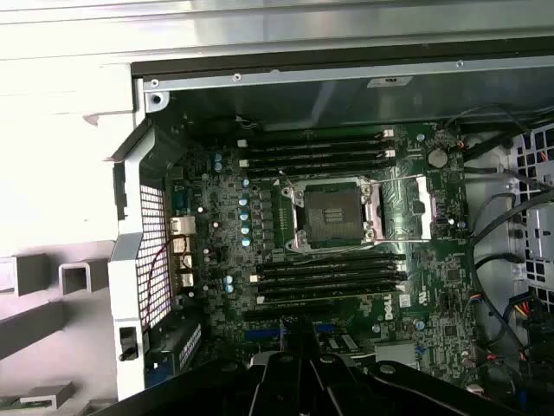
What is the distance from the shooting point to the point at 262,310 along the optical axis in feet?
1.147

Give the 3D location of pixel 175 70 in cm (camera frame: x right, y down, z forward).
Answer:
(-6.0, -8.7, 20.5)

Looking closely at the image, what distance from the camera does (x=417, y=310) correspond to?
0.356 metres

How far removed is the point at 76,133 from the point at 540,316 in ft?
1.662

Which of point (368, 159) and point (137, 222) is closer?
point (137, 222)

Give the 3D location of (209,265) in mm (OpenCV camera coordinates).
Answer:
(-68, 52, 350)

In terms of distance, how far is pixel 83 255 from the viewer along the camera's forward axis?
1.200ft

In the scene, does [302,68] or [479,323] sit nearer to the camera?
[302,68]

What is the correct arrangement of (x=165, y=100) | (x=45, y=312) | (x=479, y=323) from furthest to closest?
(x=479, y=323), (x=45, y=312), (x=165, y=100)

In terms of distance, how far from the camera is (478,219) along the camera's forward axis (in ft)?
1.192

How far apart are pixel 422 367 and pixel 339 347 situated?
122 mm

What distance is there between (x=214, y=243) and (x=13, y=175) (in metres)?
0.236

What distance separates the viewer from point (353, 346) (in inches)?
11.74

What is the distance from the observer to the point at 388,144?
34.3cm

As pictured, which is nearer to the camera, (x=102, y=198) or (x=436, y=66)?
(x=436, y=66)

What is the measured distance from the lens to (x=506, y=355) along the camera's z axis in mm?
354

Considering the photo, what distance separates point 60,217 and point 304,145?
0.275 metres

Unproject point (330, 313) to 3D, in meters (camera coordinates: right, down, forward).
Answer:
(0.057, 0.102, 0.354)

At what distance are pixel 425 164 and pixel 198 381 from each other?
1.086 feet

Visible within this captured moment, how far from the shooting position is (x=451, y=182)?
35.9 cm

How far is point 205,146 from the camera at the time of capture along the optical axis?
1.155 ft

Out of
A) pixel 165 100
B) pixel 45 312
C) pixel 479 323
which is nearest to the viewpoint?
pixel 165 100
